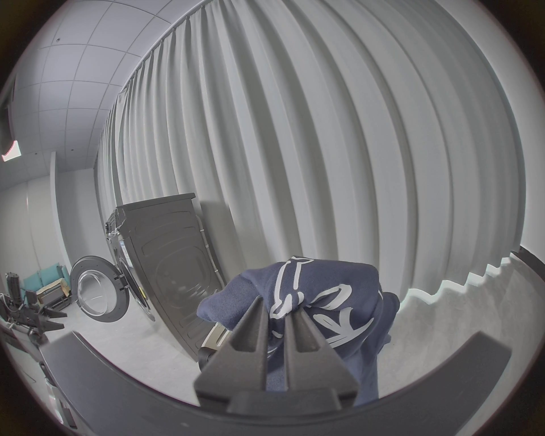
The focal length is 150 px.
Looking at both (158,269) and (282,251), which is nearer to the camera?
(158,269)

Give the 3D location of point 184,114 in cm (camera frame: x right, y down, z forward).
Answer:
(-58.9, -68.2, 76.1)

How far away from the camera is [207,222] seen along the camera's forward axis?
33.41 inches

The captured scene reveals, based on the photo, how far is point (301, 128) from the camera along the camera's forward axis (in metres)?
0.582

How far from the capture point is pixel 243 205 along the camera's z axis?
2.604ft

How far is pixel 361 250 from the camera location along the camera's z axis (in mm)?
598

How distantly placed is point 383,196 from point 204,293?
0.991m

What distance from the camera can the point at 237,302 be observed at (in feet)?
0.286

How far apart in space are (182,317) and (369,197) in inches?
39.52

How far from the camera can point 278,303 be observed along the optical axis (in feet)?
0.241

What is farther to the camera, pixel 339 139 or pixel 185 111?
pixel 185 111

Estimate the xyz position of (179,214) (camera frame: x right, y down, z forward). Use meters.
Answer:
(-0.457, -0.016, 0.642)

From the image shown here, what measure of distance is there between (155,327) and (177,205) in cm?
77.2

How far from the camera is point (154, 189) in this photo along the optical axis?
1.035 metres

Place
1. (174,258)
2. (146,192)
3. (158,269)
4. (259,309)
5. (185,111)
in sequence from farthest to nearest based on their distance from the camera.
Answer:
(146,192), (185,111), (174,258), (158,269), (259,309)

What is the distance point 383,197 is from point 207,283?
0.966 metres

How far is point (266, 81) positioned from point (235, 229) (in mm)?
795

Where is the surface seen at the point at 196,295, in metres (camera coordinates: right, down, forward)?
(-0.386, 0.392, 0.639)

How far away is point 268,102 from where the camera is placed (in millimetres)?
615

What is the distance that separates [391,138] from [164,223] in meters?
1.024

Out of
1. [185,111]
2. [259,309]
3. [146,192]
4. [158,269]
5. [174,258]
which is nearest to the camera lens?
[259,309]

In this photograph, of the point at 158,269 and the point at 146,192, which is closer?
the point at 158,269

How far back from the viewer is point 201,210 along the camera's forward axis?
0.833 metres
